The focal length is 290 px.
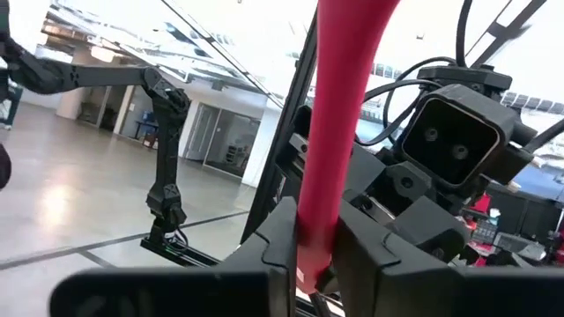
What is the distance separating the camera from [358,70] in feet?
0.21

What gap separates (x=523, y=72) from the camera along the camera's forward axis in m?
3.42

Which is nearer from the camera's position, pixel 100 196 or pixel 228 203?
pixel 100 196

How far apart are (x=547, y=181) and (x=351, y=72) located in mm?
5589

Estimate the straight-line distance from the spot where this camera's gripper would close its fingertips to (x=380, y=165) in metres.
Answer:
0.08

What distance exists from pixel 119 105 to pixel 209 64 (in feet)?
7.16

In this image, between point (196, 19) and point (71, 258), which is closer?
point (71, 258)

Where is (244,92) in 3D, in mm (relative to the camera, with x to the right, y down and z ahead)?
(-774, -1365, 5691)

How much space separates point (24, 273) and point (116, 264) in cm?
52.7

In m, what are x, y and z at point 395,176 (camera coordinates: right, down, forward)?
(0.069, 0.010, 0.174)

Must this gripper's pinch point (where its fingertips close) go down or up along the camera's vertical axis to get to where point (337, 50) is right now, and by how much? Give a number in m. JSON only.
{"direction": "up", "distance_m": 0.043}

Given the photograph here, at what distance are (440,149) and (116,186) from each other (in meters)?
4.38

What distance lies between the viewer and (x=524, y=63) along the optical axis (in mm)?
3308

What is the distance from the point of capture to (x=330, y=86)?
68mm

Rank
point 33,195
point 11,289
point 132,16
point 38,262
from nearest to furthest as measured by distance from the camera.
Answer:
point 11,289 → point 38,262 → point 33,195 → point 132,16

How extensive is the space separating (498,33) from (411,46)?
178.9 centimetres

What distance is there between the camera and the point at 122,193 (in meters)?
3.66

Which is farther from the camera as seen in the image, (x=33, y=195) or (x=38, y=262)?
(x=33, y=195)

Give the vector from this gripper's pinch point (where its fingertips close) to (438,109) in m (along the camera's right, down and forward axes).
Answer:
(0.079, -0.048, 0.054)

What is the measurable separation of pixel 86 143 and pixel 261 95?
3.38m

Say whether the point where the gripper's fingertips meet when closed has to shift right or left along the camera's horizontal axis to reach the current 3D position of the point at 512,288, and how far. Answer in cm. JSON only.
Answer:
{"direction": "right", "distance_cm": 1.7}

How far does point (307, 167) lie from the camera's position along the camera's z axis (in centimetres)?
8.2

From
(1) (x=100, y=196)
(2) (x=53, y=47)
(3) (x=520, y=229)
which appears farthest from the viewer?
(2) (x=53, y=47)

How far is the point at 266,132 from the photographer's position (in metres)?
5.75

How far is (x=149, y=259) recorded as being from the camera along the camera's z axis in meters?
2.35

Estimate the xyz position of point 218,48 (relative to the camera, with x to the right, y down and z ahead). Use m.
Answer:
(-1.101, -1.909, 4.855)

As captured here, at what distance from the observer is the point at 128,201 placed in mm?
3453
